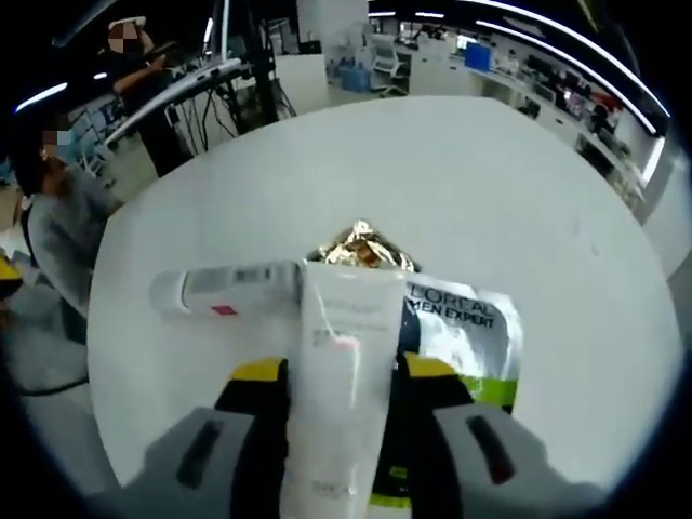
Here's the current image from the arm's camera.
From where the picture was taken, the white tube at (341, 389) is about 9.3cm away.
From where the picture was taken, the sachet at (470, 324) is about 12.9cm away.
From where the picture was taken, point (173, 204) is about 22.3cm away.
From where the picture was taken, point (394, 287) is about 12.7cm away.
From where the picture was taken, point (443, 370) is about 8.7cm away.
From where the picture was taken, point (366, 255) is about 16.4cm away.
